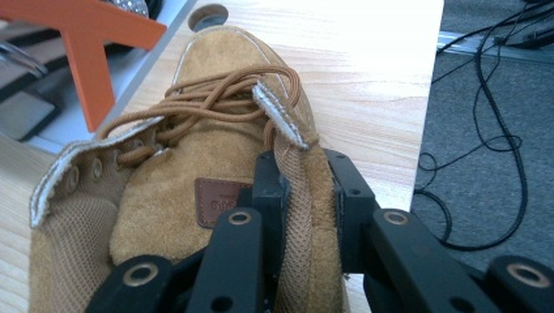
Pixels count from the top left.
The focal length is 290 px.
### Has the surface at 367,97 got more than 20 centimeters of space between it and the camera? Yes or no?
Yes

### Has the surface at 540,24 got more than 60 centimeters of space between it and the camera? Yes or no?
Yes

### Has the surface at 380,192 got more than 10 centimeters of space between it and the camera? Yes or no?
Yes

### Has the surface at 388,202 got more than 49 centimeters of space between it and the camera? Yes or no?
No

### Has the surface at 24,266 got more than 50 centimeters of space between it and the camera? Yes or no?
No

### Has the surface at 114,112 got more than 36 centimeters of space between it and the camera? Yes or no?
No

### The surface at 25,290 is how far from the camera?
Around 23 centimeters

